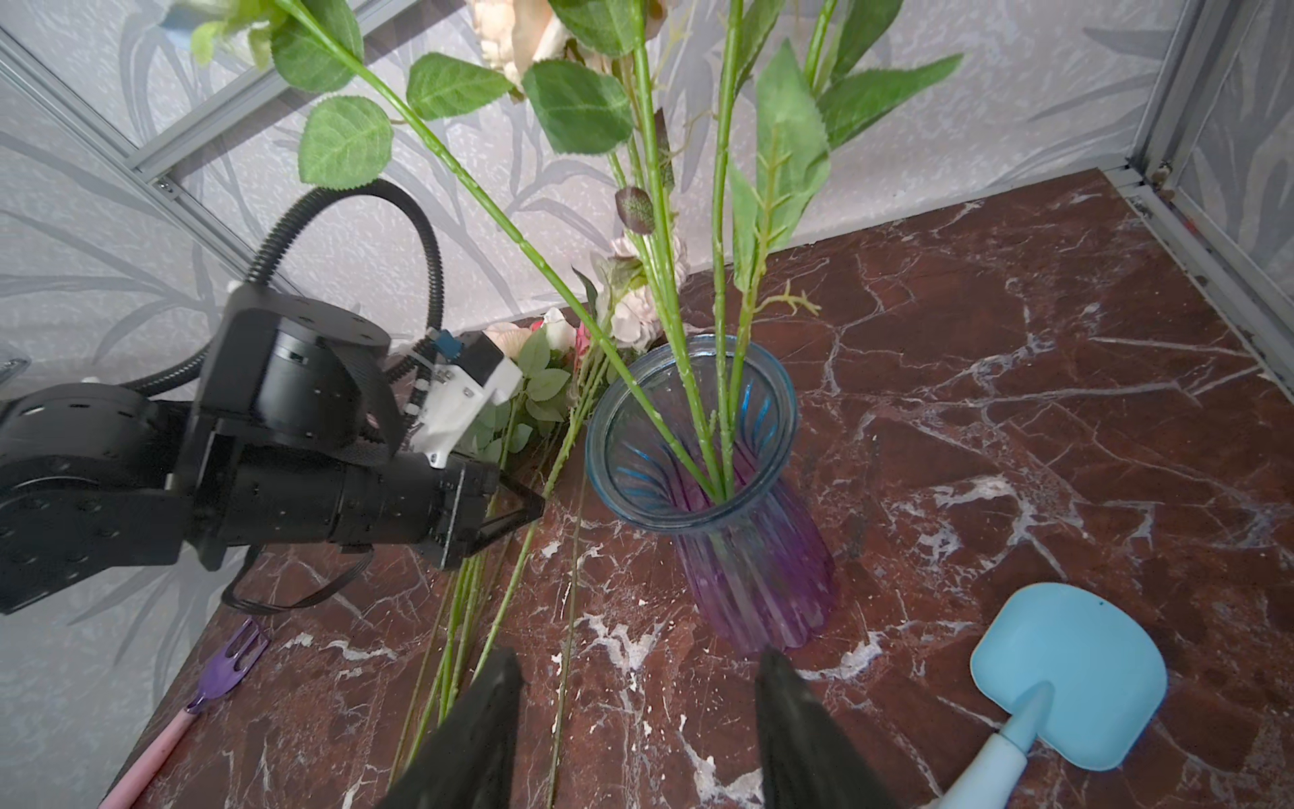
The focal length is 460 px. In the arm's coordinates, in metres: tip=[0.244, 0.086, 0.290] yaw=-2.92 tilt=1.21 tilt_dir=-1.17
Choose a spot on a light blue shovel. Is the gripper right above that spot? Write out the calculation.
Light blue shovel: pixel (1067, 661)
Going straight down, the gripper lands at: (807, 770)
Offset right in the image ≈ 0.160 m
Offset up in the image ≈ 0.043 m
Image right, in the arm's axes = (cos(yaw), sin(yaw)) = (cos(-2.92), sin(-2.92)) = (-0.976, -0.220)
Image up, in the arm's axes = (-sin(yaw), cos(yaw)) = (0.220, -0.976)
Move = offset right × image right + offset up × image up = 0.160 × (-0.976, -0.220) + 0.043 × (0.220, -0.976) = (-0.147, -0.077) m
Goal = tip + move = (0.244, 0.086) + (-0.147, -0.077) = (0.097, 0.009) m
Distance to move = √((-0.147)² + (-0.077)²) = 0.166 m
Lined up (within 0.02 m)? 0.166 ≥ 0.02, so no
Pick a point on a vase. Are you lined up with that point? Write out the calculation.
Vase: pixel (748, 543)
Going straight down, the gripper lands at: (807, 770)
Offset right in the image ≈ 0.011 m (measured in the arm's xy plane; from this camera angle, the point appears left of the landing spot)
Offset up in the image ≈ 0.079 m
Image right, in the arm's axes = (cos(yaw), sin(yaw)) = (cos(-2.92), sin(-2.92)) = (-0.976, -0.220)
Image up, in the arm's axes = (-sin(yaw), cos(yaw)) = (0.220, -0.976)
Move = offset right × image right + offset up × image up = 0.011 × (-0.976, -0.220) + 0.079 × (0.220, -0.976) = (0.007, -0.080) m
Goal = tip + move = (0.244, 0.086) + (0.007, -0.080) = (0.251, 0.006) m
Distance to move = √(0.007² + (-0.080)²) = 0.080 m
Lined up (within 0.02 m)? 0.080 ≥ 0.02, so no
